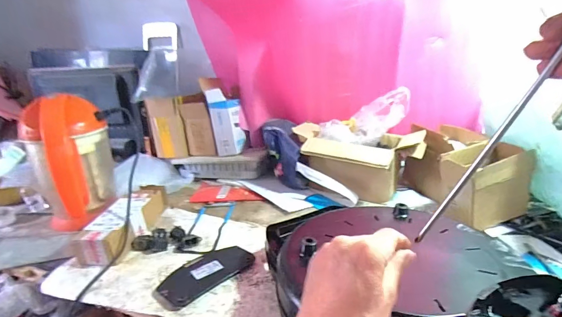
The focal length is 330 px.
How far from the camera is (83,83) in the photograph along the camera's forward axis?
3.349 feet

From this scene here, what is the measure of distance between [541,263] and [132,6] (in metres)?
1.481

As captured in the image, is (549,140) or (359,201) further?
(359,201)

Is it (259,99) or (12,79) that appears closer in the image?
(259,99)

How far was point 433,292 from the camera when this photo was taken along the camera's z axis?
372 millimetres

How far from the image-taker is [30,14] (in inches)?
61.69

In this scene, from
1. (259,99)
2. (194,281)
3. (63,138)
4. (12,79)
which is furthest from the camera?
(12,79)

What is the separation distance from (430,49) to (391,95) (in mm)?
194

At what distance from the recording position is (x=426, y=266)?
415mm

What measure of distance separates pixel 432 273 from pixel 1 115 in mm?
1455

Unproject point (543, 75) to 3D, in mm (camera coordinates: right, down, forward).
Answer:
(196, -62, 246)

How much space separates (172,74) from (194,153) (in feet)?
0.966

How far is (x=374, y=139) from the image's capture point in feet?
2.568

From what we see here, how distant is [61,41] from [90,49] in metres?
0.594

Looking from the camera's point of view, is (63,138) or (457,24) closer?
(63,138)

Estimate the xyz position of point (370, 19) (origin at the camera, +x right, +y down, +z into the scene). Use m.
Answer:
(0.201, -0.310, 0.738)

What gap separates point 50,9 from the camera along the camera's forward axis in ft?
5.347

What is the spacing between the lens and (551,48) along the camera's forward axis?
0.788 feet

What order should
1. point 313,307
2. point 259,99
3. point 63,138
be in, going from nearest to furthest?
1. point 313,307
2. point 63,138
3. point 259,99

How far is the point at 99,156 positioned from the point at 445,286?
744 millimetres

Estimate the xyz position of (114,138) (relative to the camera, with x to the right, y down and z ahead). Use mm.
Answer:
(-536, -64, 1064)

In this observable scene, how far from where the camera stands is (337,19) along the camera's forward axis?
0.738 metres

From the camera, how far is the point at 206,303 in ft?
1.678
